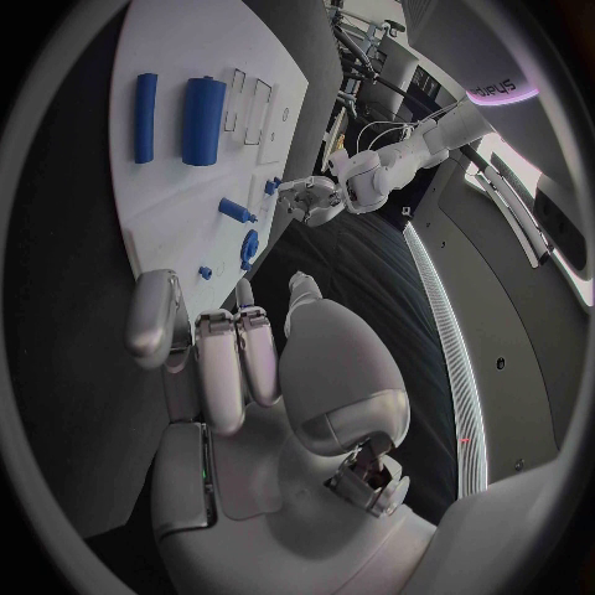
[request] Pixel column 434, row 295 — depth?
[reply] 1.481 m
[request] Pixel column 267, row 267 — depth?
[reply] 0.937 m
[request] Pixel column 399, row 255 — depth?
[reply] 1.897 m
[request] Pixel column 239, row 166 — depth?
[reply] 0.209 m
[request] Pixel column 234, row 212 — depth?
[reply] 0.189 m
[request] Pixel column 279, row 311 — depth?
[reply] 0.820 m
